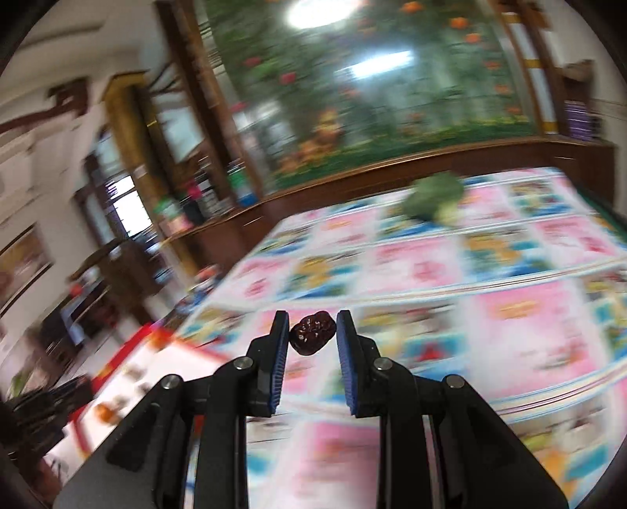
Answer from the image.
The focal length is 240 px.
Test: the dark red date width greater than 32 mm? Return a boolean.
false

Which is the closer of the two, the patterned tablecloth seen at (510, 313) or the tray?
the patterned tablecloth

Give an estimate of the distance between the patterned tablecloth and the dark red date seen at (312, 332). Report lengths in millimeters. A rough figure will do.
206 mm

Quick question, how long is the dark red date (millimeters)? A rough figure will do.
26 mm

